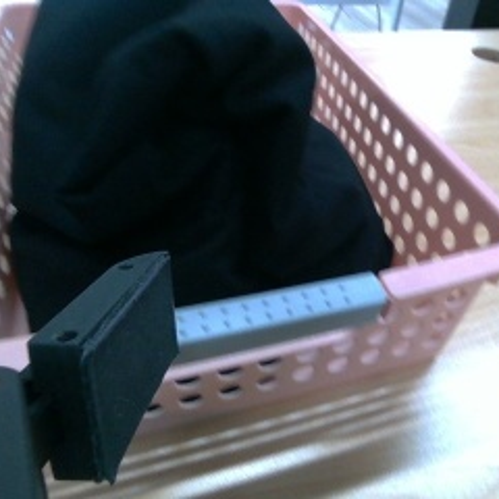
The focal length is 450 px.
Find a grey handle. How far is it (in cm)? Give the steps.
Position in the image: (281, 310)
Endpoints: (271, 292), (281, 341)
Size in the image = sqrt((281 - 271)^2 + (341 - 292)^2) = 50 px
Physical size ≈ 1.4 cm
Distance = focal length * physical size / size in the image = 450 * 1.4 / 50 = 12.6 cm
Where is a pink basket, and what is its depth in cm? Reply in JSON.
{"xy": [448, 221], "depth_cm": 20.0}
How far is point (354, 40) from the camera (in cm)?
52.5
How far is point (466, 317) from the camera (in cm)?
24.0
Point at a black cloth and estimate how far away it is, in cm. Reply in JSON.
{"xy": [167, 136], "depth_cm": 13.9}
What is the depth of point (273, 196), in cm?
15.2
